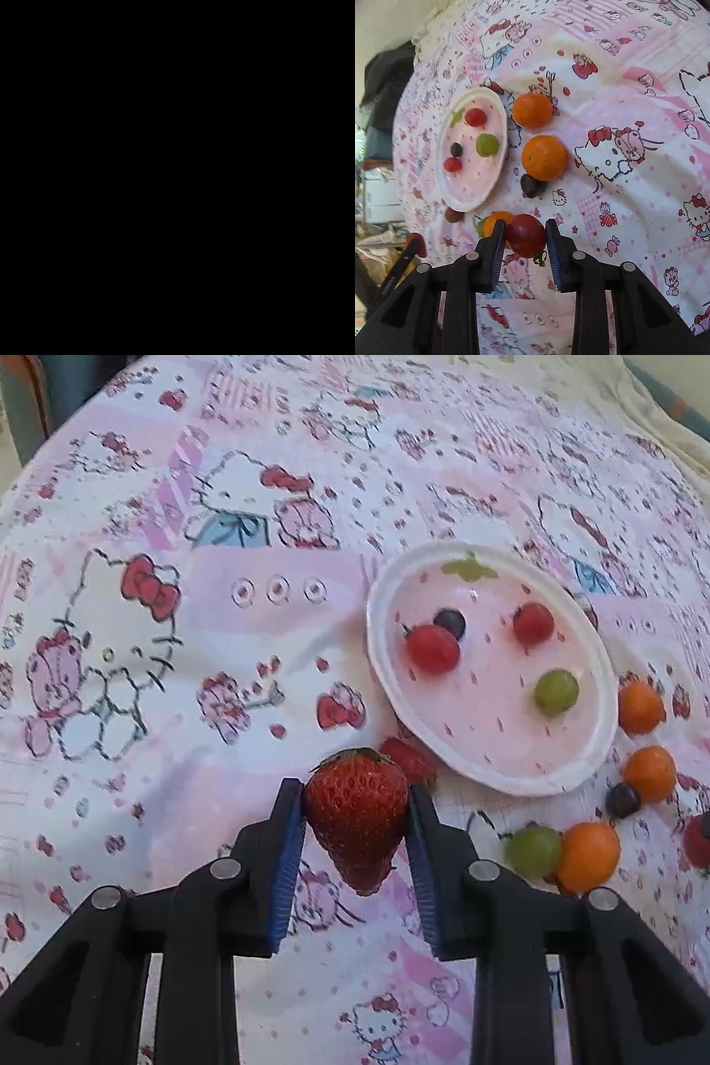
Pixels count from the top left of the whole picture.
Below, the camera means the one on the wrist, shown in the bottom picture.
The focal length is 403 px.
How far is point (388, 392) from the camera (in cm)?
43.0
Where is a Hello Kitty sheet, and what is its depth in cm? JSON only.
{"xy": [141, 637], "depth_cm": 21.0}
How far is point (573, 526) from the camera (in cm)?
35.9
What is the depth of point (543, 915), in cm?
6.4
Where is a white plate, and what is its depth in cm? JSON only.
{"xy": [383, 664], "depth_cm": 22.8}
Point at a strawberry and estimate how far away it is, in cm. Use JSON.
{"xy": [355, 818], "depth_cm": 10.7}
